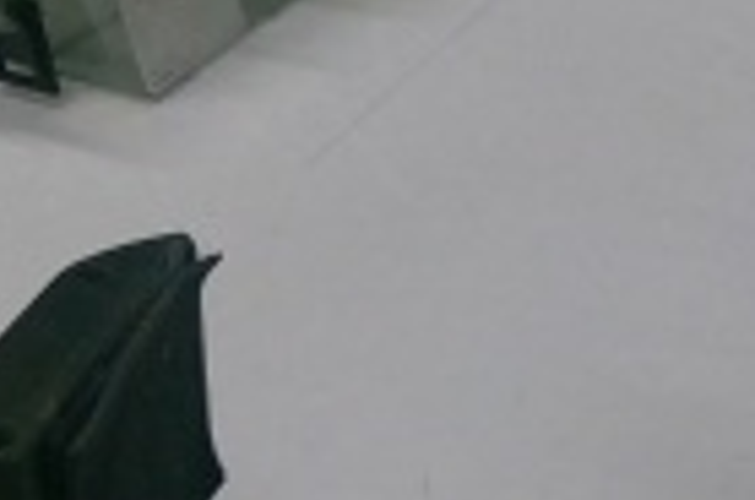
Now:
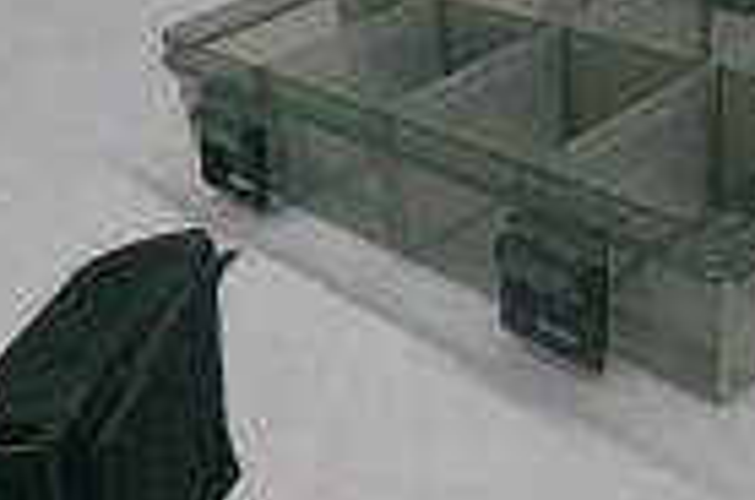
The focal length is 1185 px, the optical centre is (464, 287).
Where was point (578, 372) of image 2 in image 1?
[42, 99]
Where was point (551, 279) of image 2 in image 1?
out of view
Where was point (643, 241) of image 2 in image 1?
out of view
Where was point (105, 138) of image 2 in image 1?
out of view
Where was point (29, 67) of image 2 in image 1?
out of view
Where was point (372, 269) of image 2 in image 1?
out of view
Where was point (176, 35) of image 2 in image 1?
out of view
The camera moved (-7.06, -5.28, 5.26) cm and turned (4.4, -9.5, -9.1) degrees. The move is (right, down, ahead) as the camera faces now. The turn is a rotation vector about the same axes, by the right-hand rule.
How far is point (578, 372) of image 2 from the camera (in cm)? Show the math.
In image 1: (42, 99)
Lens distortion: small
Without the rotation = (42, 99) rotated by (-4.4, 9.5, 9.1) degrees = (281, 151)
Disparity in x = 281 − 578 = -297 px
Pixels from centre = 281 − 464 = -183 px
Depth = (focal length × move right − pixels from centre × move ahead) / disparity = (1185 × (-7.06) − (-183) × 5.26) / (-297) = (-8366.1 − (-962.58)) / (-297) = -7403.52 / (-297) = 24.9 cm
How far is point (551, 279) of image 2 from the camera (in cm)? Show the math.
In image 1: out of view, so can't triangulate
Depth by eye ≈ 24.0 cm
